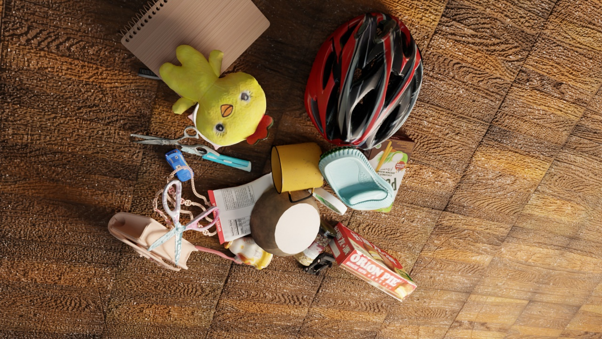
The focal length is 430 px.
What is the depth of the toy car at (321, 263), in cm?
106.8
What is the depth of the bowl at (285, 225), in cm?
94.5
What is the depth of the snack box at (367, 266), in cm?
106.7
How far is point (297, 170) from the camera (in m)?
0.849
